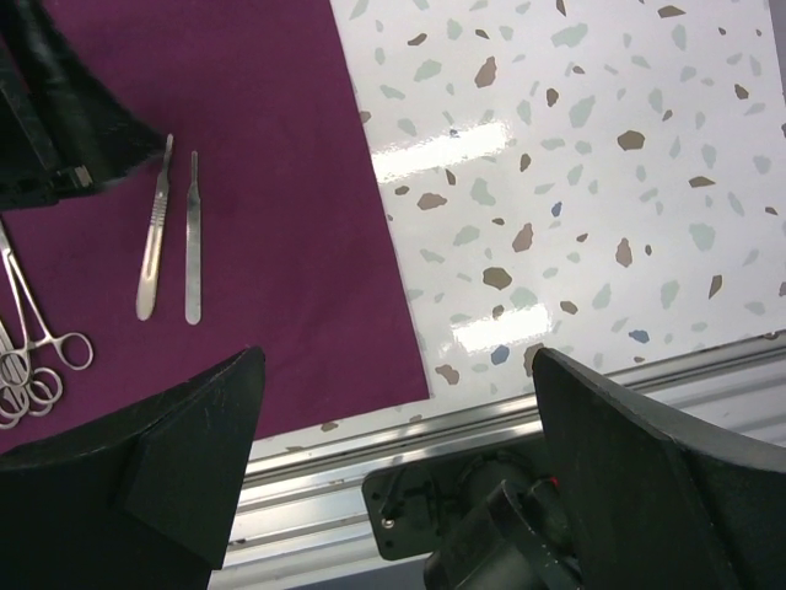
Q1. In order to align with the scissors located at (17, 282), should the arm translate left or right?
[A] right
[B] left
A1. [B] left

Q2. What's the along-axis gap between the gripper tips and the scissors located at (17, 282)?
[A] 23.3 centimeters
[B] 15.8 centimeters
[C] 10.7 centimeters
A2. [B] 15.8 centimeters

